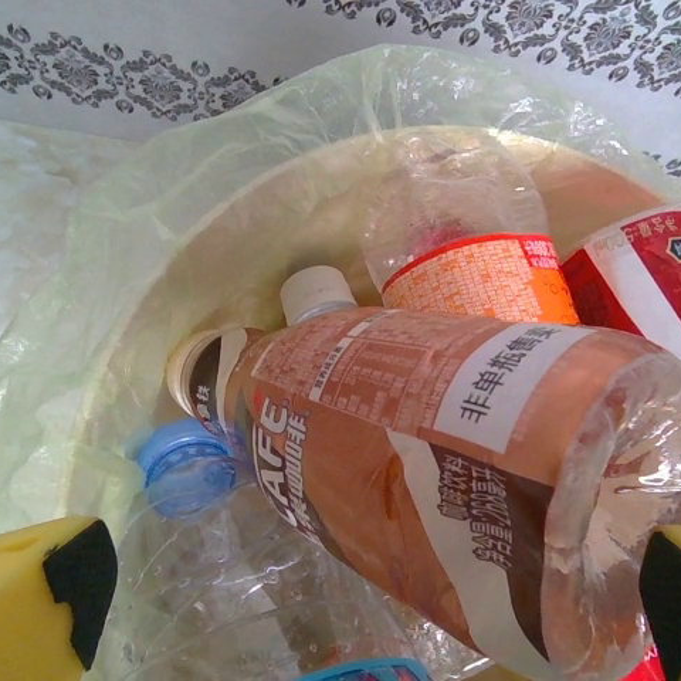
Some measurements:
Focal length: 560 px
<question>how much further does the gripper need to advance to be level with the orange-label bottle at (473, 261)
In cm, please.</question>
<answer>about 9.2 centimetres</answer>
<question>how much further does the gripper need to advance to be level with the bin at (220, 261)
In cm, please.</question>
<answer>about 10.1 centimetres</answer>
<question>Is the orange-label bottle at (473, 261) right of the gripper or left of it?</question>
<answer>right</answer>
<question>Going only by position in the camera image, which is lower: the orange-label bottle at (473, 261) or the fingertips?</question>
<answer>the fingertips</answer>
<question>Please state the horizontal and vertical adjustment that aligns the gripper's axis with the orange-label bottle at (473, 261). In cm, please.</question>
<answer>right 2.9 centimetres / up 2.1 centimetres</answer>
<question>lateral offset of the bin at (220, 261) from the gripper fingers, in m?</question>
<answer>left 0.050 metres</answer>
